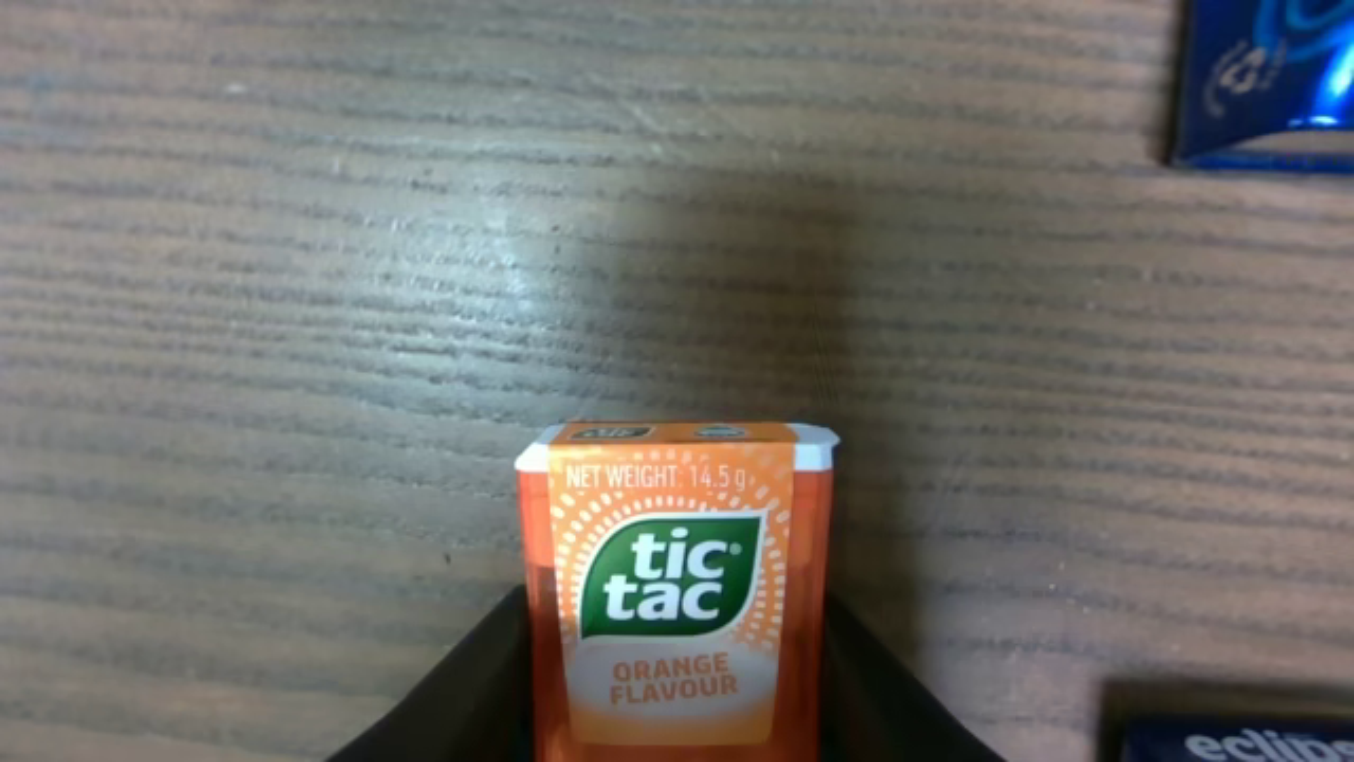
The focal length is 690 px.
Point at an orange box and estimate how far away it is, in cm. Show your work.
Pixel: (673, 509)
Endpoints: (529, 592), (821, 592)
Apparent span = 821 - 529 = 292 px
Actual span ≈ 3.2 cm
Depth = focal length × actual span / apparent span = 690 × 3.2 / 292 = 7.6 cm
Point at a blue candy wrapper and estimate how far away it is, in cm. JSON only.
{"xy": [1266, 94], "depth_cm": 8.4}
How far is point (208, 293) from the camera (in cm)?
9.4
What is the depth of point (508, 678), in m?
0.078
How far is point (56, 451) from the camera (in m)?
0.096
